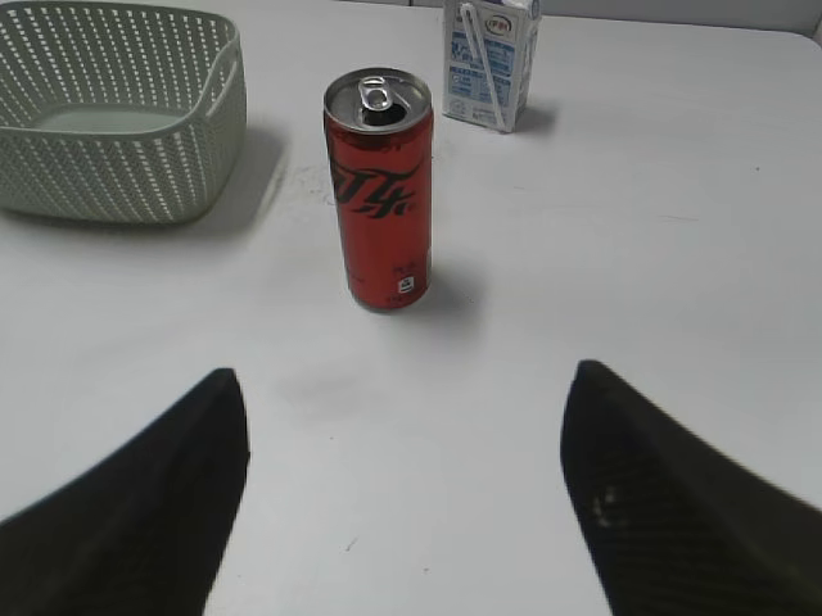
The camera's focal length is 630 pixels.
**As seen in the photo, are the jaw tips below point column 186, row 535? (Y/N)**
N

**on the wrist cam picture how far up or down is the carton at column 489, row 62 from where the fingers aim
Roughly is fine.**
27 mm up

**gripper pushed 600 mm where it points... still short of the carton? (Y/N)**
N

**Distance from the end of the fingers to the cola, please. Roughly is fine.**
235 mm

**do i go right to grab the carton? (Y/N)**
Y

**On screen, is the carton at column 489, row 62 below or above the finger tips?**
above

